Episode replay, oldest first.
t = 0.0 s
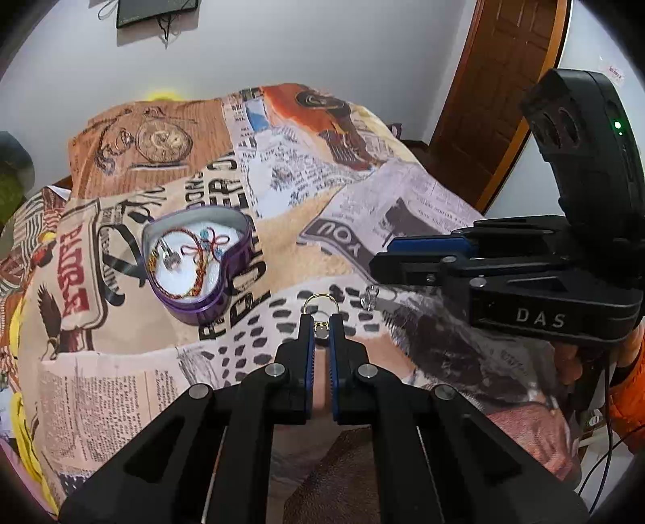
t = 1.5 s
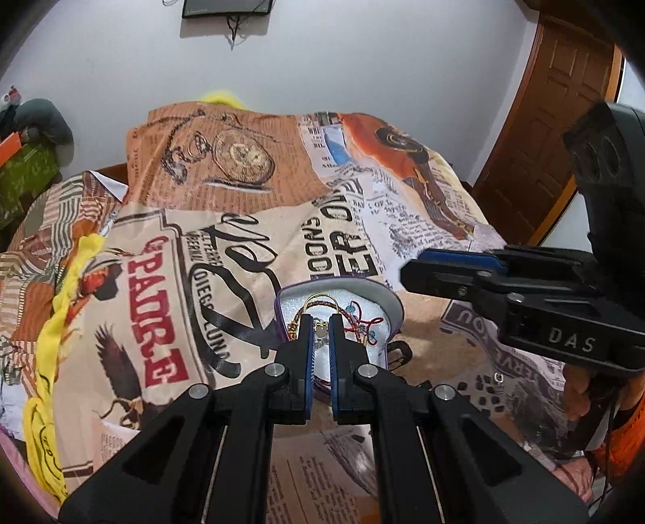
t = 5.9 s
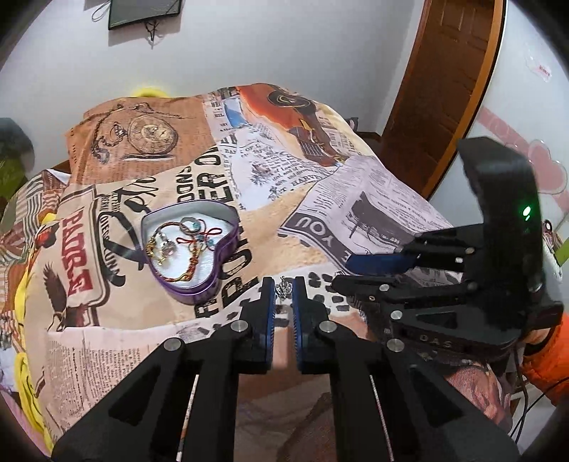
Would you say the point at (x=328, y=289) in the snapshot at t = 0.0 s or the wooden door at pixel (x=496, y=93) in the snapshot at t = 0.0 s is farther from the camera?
the wooden door at pixel (x=496, y=93) in the snapshot at t = 0.0 s
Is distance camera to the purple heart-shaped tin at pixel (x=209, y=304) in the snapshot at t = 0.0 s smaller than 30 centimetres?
yes
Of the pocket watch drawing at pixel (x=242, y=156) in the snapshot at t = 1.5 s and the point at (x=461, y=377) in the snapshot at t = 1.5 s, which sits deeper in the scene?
the pocket watch drawing at pixel (x=242, y=156) in the snapshot at t = 1.5 s
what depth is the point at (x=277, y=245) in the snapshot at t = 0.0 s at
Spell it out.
twenty-two centimetres
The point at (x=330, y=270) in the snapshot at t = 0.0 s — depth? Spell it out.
eighteen centimetres
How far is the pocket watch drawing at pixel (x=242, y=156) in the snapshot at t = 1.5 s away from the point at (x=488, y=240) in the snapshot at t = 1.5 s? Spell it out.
forty-six centimetres
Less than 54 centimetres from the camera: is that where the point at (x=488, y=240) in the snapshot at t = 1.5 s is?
yes
